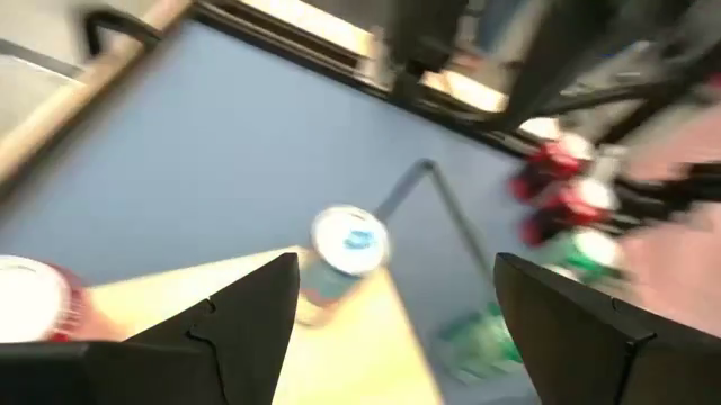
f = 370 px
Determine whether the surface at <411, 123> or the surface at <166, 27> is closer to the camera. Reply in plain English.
When the surface at <411, 123> and the surface at <166, 27> are compared by distance to the camera, the closer is the surface at <166, 27>.

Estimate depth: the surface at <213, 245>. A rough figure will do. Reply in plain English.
In camera coordinates, the surface at <213, 245> has a depth of 40 cm.

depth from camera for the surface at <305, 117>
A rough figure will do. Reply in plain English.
The surface at <305, 117> appears at a camera distance of 56 cm.

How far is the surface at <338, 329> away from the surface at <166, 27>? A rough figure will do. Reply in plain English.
The surface at <338, 329> and the surface at <166, 27> are 48 cm apart.

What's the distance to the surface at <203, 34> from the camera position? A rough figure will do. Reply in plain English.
The scene depth at the surface at <203, 34> is 57 cm.

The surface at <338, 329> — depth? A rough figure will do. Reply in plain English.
The range from the camera to the surface at <338, 329> is 36 cm.

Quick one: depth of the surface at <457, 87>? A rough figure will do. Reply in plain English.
The estimated depth of the surface at <457, 87> from the camera is 73 cm.

